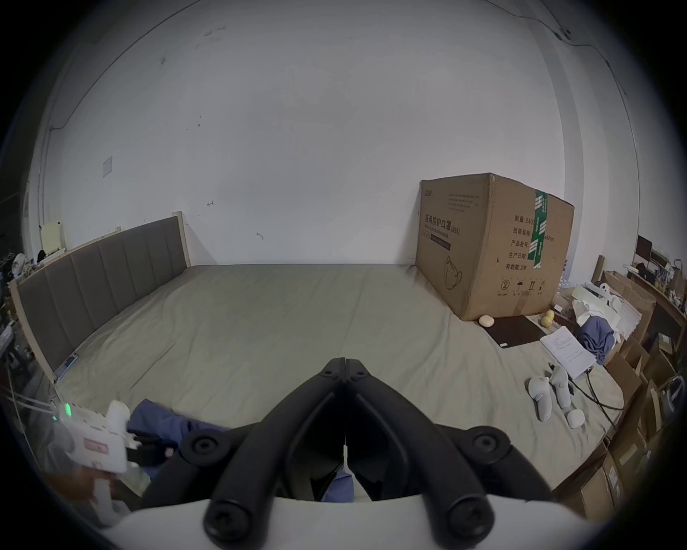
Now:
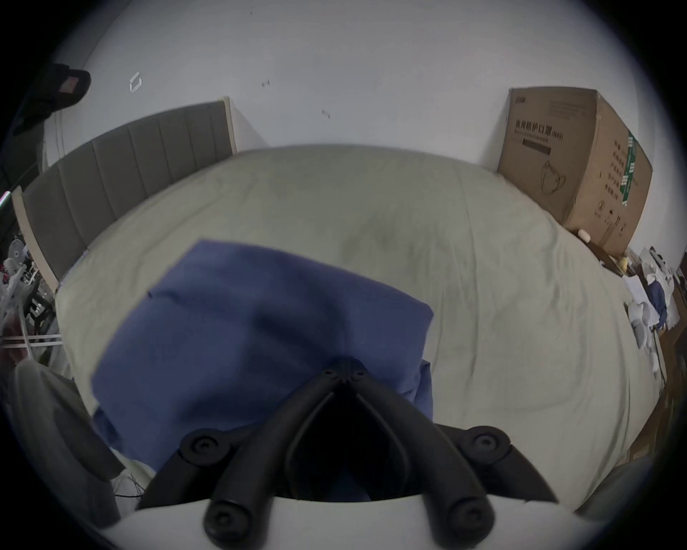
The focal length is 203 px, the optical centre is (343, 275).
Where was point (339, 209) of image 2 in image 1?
[244, 369]
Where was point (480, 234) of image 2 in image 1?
hidden
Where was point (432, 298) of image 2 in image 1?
hidden
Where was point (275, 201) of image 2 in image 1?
[208, 356]
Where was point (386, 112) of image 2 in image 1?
[309, 232]
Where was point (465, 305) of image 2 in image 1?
hidden
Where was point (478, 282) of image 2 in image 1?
hidden
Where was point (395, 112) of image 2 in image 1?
[316, 230]
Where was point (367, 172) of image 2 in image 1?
[277, 316]
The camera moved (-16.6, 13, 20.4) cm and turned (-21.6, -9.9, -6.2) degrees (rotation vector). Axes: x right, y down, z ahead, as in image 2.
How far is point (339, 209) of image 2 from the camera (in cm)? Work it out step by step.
Same point in image 1: (244, 369)
Lens distortion: too large to triangulate
Depth by eye ≈ 30.8 cm
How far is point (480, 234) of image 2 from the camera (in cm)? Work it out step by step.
Same point in image 1: hidden, so can't triangulate
Depth by eye ≈ 26.9 cm
